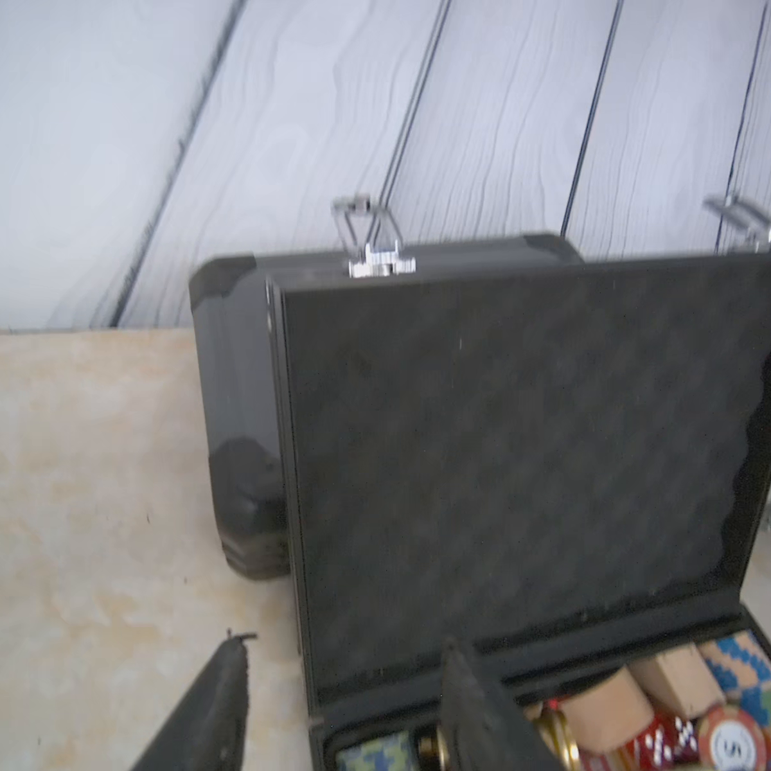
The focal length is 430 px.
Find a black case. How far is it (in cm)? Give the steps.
Pixel: (533, 424)
Endpoints: (551, 266), (567, 692)
Span in pixels = √((567 - 551)² + (692 - 266)²) = 426 px
Physical span ≈ 20.7 cm
Distance from the camera = focal length × physical span / span in pixels = 430 × 20.7 / 426 = 20.9 cm
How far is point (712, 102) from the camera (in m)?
0.363
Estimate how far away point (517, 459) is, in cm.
20.7
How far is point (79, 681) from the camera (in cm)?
24.3
